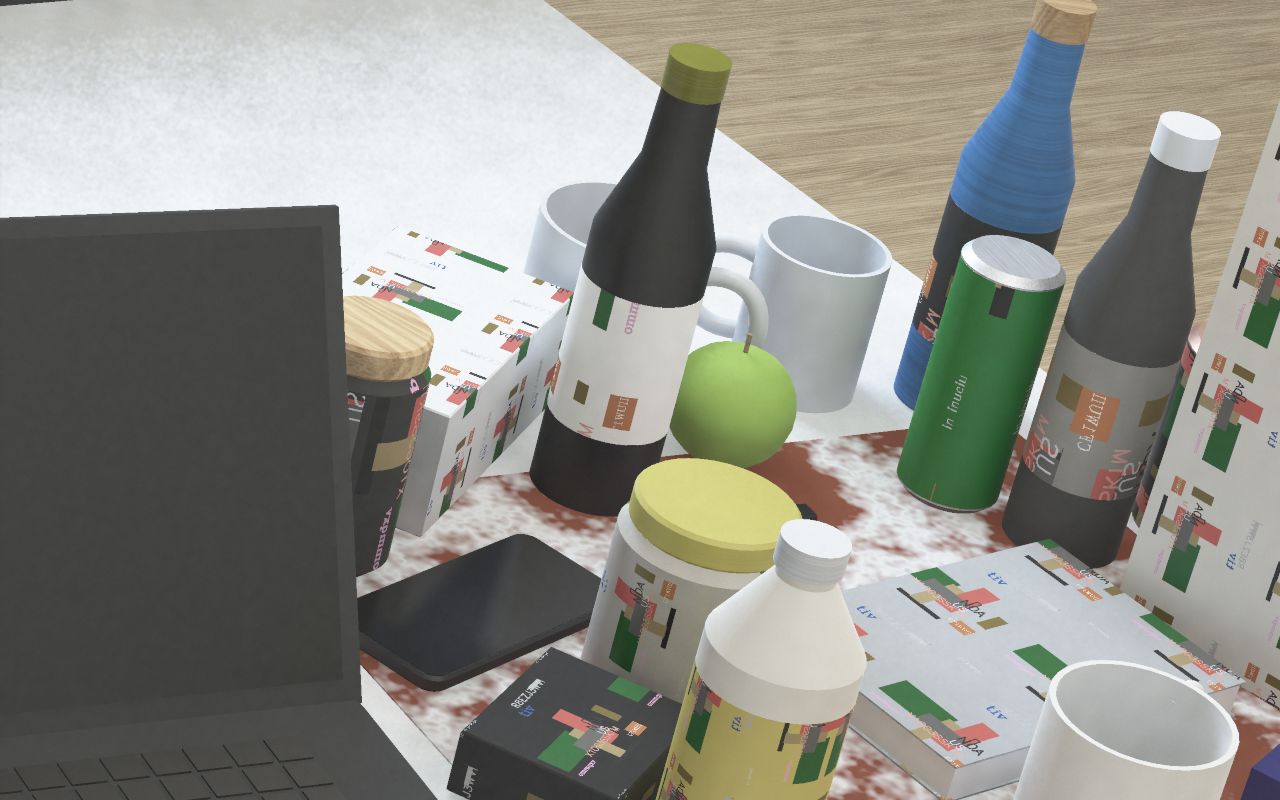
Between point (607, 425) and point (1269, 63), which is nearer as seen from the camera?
point (607, 425)

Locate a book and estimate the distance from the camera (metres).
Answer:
[996, 659], 2.051 metres

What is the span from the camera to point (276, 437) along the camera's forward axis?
188.6 cm

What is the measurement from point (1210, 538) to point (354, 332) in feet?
1.428

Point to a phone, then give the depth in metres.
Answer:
(476, 612), 2.002 metres

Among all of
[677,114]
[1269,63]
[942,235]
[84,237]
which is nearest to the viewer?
[84,237]

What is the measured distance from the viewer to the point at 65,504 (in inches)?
72.18

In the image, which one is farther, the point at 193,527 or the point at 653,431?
the point at 653,431

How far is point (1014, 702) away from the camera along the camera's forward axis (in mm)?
2020

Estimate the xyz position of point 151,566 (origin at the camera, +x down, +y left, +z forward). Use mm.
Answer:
(70, 205, 1855)

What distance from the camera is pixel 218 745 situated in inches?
72.92

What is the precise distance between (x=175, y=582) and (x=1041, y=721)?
1.248ft

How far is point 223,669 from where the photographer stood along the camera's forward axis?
1873mm

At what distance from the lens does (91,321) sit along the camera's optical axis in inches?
72.40

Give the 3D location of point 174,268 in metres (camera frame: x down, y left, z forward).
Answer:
(-0.055, 0.195, 1.859)

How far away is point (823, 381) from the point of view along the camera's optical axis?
2266 mm

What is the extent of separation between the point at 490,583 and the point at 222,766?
22.8cm

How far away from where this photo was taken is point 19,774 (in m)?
1.798

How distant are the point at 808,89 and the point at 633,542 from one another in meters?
2.310
